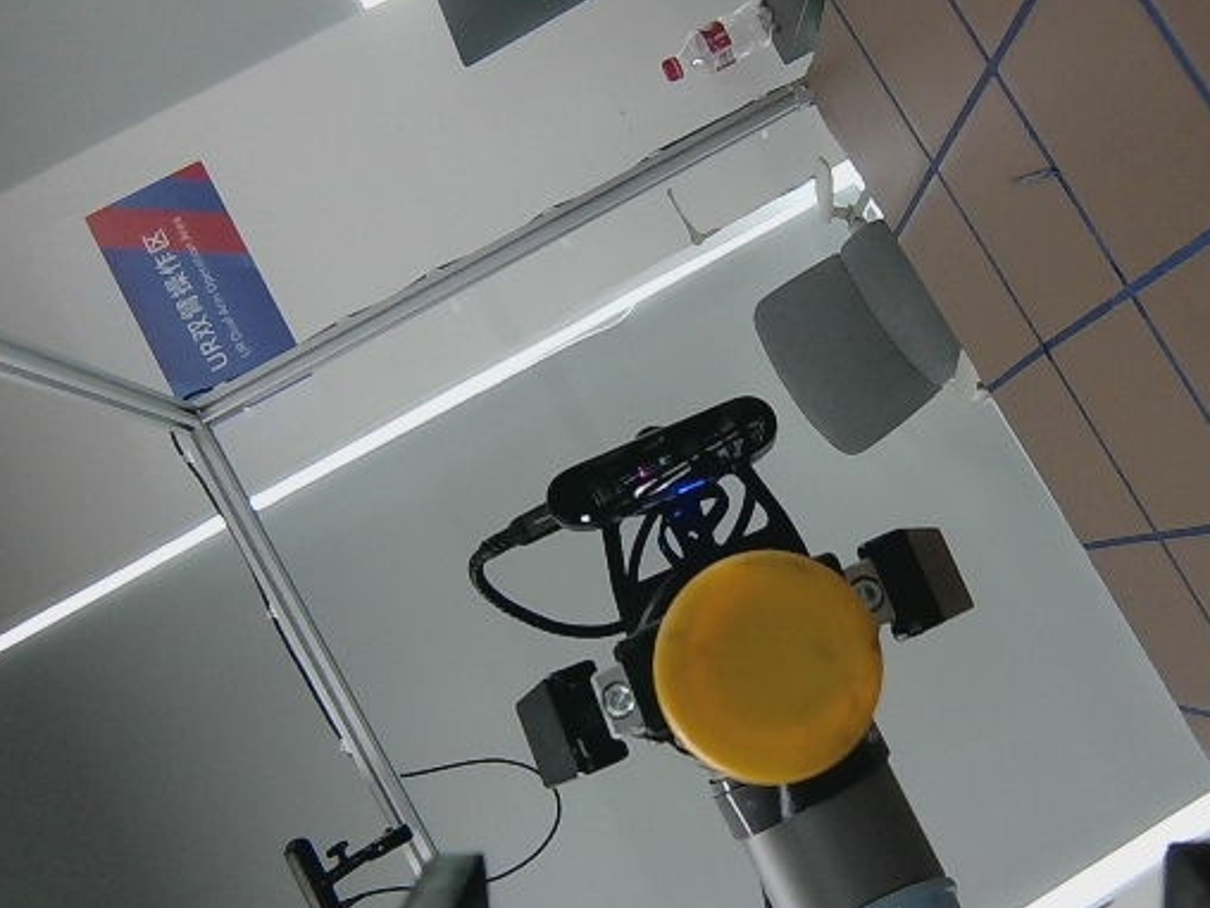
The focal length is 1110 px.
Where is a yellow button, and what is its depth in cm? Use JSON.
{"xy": [768, 651], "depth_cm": 19.0}
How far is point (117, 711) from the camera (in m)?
2.47
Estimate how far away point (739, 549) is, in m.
0.40
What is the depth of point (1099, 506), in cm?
131.7
